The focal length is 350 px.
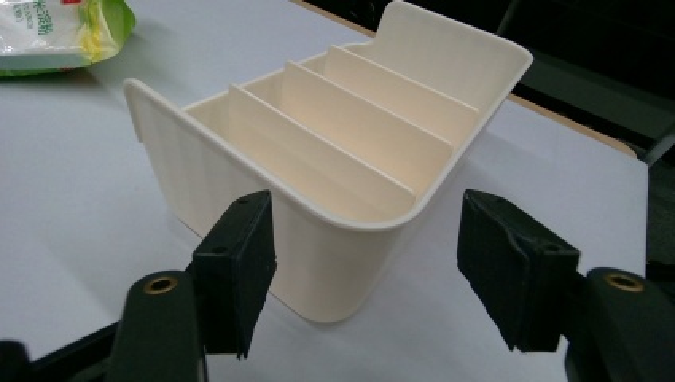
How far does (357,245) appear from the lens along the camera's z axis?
10.7cm

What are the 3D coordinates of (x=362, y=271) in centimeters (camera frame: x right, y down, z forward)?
(0.9, 2.8, 12.2)

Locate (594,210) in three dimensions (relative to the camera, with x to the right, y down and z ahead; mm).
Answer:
(215, 17, 286)

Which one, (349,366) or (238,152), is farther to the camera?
(349,366)

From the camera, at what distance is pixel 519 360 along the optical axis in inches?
7.13

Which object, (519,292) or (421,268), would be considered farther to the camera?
(421,268)

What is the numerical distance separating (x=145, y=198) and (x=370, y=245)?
0.162 m

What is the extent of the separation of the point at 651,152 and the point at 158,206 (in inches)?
73.34

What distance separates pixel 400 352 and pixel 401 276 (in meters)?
0.045

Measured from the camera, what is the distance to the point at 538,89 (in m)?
1.562

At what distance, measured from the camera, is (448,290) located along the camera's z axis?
0.668 ft

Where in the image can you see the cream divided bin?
[335,144]

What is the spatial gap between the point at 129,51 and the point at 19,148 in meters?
0.150

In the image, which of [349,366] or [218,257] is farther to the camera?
[349,366]

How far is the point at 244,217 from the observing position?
8.1cm

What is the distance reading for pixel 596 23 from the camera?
1344 millimetres

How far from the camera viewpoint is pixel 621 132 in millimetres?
1649

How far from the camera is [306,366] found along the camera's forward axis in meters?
0.159
